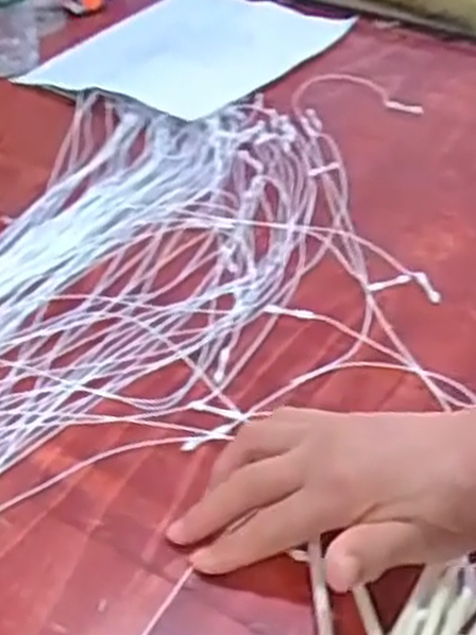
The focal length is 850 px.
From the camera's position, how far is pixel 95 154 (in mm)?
721

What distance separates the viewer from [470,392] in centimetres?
52.2

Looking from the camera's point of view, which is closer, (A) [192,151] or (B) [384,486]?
(B) [384,486]

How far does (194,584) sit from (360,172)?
16.01 inches

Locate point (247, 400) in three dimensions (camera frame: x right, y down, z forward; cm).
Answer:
(0.5, 5.0, 51.2)

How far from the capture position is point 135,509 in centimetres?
43.8

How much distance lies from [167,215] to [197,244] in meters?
0.041

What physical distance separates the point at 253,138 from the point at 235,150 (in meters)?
0.021

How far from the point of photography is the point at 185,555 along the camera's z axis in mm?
415

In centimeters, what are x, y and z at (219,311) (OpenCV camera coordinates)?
(-1.3, -0.3, 56.4)

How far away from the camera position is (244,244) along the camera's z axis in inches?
24.57

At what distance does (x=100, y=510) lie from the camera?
1.433ft

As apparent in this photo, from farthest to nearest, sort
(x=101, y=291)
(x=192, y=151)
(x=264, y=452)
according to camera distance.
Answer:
(x=192, y=151)
(x=101, y=291)
(x=264, y=452)

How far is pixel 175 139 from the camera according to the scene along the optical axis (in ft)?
2.413

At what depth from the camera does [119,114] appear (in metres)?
0.768

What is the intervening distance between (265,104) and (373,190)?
0.157 m

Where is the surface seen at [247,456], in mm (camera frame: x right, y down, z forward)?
(5, 70, 427)

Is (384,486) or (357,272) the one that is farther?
(357,272)

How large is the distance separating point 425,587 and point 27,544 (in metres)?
0.195

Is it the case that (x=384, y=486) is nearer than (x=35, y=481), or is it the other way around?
(x=384, y=486)

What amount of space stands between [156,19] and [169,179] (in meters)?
0.295

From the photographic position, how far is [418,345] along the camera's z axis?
21.66 inches

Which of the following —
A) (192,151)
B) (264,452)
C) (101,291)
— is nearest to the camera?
(264,452)
